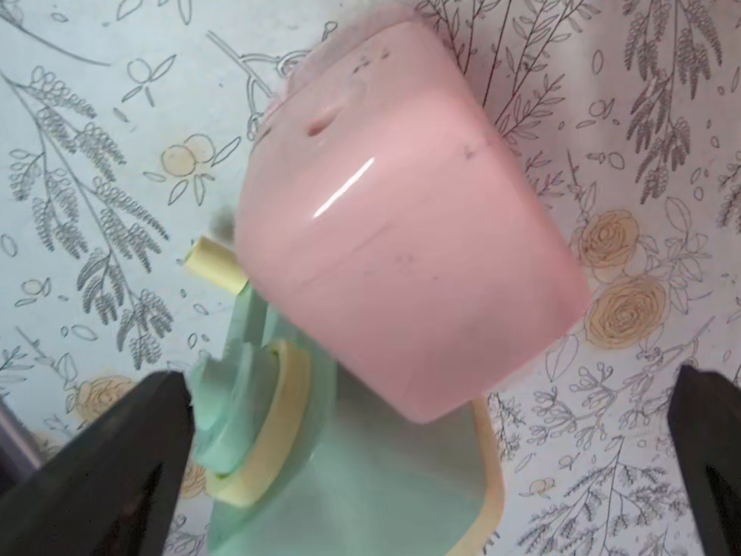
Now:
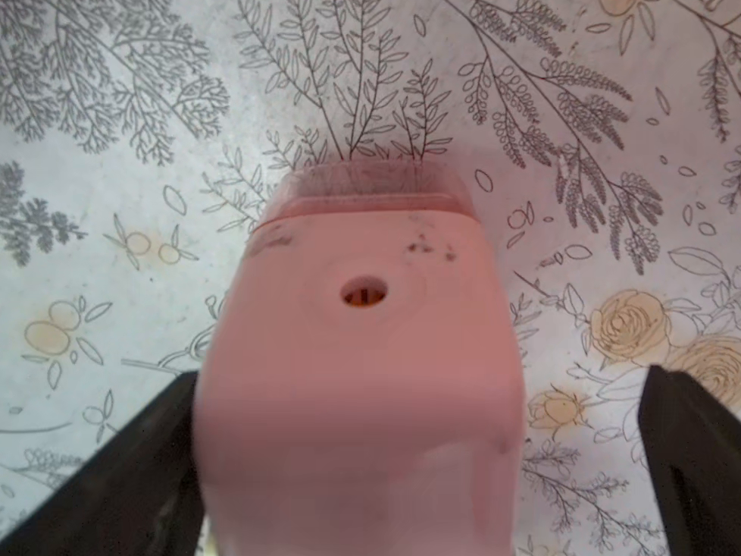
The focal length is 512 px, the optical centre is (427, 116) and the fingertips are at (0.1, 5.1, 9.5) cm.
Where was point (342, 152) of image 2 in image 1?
out of view
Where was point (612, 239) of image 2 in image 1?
[643, 164]
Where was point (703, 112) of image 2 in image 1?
out of view
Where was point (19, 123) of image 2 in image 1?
out of view
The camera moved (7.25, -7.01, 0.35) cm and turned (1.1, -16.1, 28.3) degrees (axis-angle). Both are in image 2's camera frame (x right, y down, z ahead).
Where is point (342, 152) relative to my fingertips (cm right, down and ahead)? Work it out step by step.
Same point in image 1: out of view, so can't triangulate
Estimated depth ≈ 14.7 cm
Right of the camera = (x - centre x) * depth / focal length = (342 - 427) * 14.7 / 512 = -2.4 cm
Down from the camera = (y - centre y) * depth / focal length = (152 - 116) * 14.7 / 512 = 1.0 cm
From the fingertips = (right, down, depth) - fingertips = (-2.4, 1.0, 14.7) - (0.1, 5.1, 9.5) = (-2.5, -4.1, 5.2) cm
Between the fingers? no
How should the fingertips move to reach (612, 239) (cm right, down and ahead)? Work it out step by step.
Same point in image 1: (643, 164)
Lens distortion: small
With the camera's turn undone = (643, 164) rotated by (-1.1, 16.1, -28.3) degrees = (834, 16)
Parallax in y = 16 - 239 = -223 px
Pixels from centre = 16 - 116 = -100 px
Depth = (focal length * move down - pixels from centre * move ahead) / parallax = (512 * (-7.01) - (-100) * 0.35) / (-223) = (-3589.12 - (-35)) / (-223) = -3554.12 / (-223) = 15.9 cm
Right of the camera ≈ 5.8 cm
Down from the camera ≈ 3.6 cm
From the fingertips = (right, down, depth) - fingertips = (5.8, 3.6, 15.9) - (0.1, 5.1, 9.5) = (5.7, -1.5, 6.4) cm
Between the fingers? no
